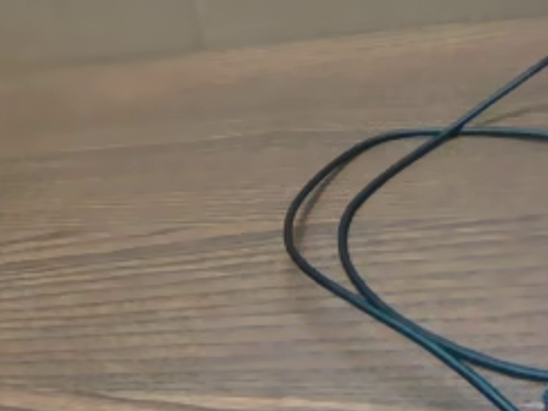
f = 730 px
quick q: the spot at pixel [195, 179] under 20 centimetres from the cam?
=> Nope
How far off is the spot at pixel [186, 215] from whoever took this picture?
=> Approximately 43.5 centimetres
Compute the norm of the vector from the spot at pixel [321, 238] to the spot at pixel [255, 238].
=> Approximately 3.6 centimetres
